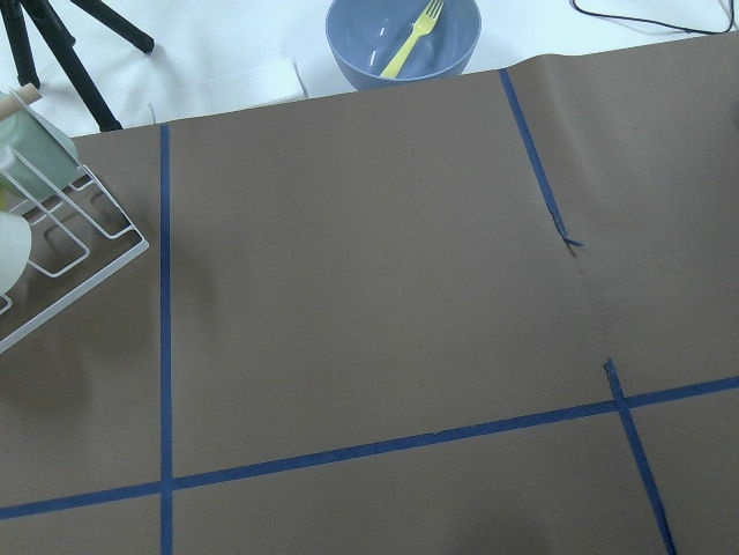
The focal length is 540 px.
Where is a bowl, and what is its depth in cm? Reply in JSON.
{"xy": [365, 29], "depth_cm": 72.8}
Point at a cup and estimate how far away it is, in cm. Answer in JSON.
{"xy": [14, 226], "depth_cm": 44.5}
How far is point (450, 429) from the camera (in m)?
0.469
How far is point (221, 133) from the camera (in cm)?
60.7
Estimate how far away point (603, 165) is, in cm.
57.1
